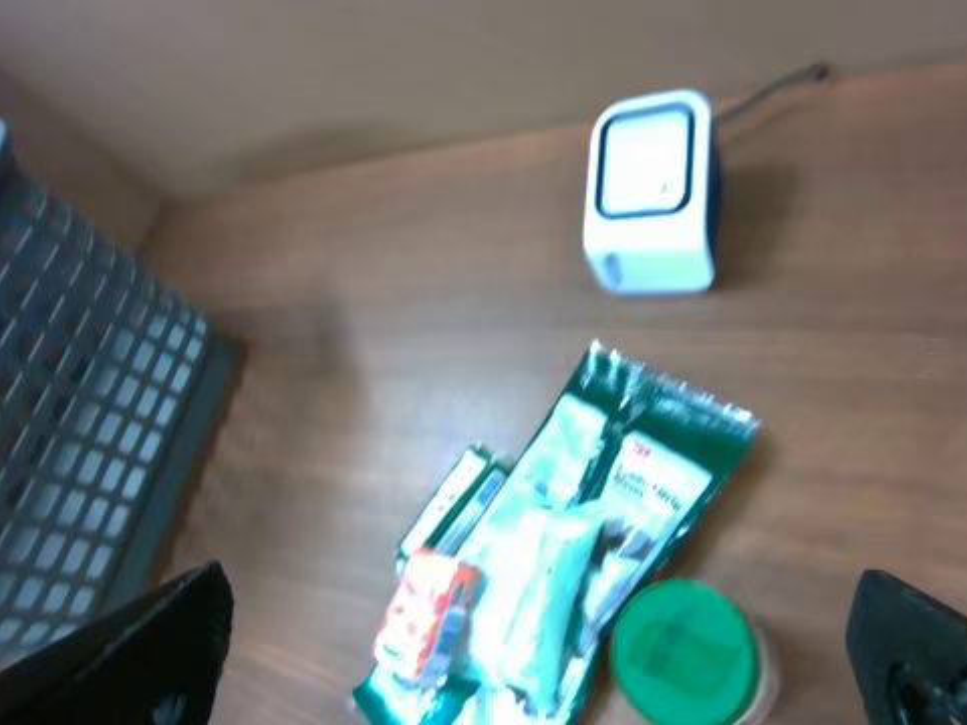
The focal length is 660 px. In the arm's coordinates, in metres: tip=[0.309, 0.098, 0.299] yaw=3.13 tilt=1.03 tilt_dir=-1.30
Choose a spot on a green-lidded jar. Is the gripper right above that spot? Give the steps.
Green-lidded jar: at (696, 671)
Going straight down, the gripper lands at: (788, 709)
Gap right in the image ≈ -0.028 m
Gap up in the image ≈ 0.012 m
Image right, in the arm's axes = (cos(yaw), sin(yaw)) = (cos(3.13), sin(3.13)) = (-1.000, 0.012)
Image up, in the arm's axes = (-sin(yaw), cos(yaw)) = (-0.012, -1.000)
Move = gap right × image right + gap up × image up = -0.028 × (-1.000, 0.012) + 0.012 × (-0.012, -1.000) = (0.028, -0.012) m
New position = tip + move = (0.309, 0.098) + (0.028, -0.012) = (0.337, 0.086) m
Distance to move = √(0.028² + (-0.012)²) = 0.030 m
Lined up (within 0.02 m)? 0.030 ≥ 0.02, so no
